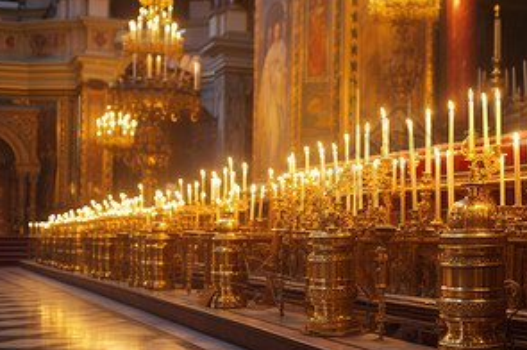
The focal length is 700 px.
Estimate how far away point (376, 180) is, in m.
3.959
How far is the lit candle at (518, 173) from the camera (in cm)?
322.6
